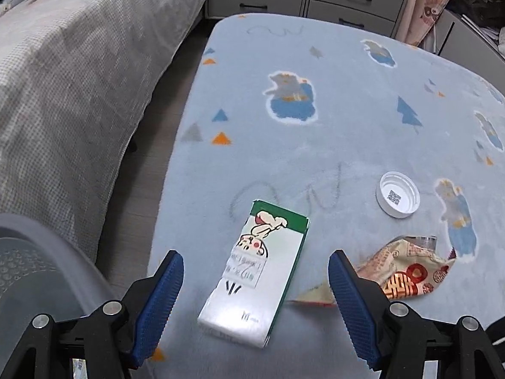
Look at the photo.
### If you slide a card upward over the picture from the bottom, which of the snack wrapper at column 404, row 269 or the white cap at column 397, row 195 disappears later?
The white cap

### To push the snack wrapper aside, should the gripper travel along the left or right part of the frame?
Right

